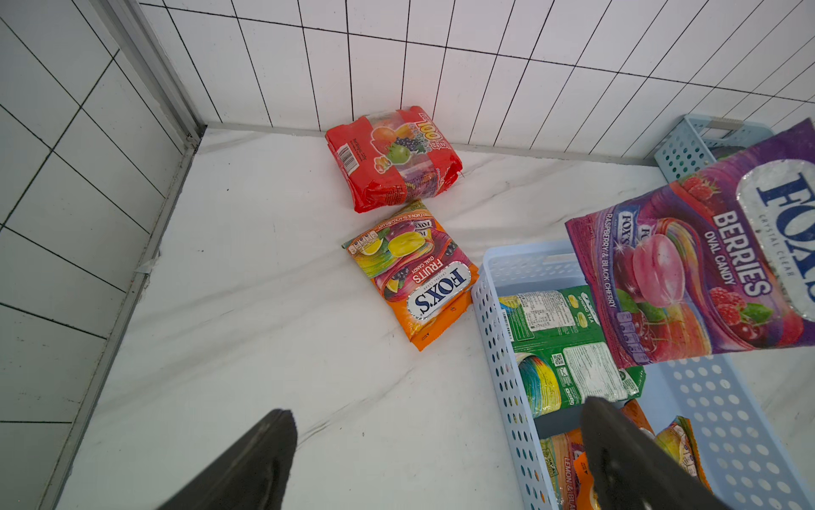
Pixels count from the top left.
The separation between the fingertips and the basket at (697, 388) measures 16.1 inches.
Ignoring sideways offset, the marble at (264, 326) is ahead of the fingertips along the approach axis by 7.6 inches.
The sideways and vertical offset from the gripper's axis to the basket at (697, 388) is 12.7 inches right and 7.5 inches down.
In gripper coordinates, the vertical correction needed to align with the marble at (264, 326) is 5.0 inches down.
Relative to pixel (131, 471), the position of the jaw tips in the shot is higher.
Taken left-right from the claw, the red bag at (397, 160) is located 1.2 inches left.
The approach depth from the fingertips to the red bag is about 13.6 inches.
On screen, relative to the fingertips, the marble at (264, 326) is higher.
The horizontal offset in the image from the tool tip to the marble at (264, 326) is 6.9 inches left.
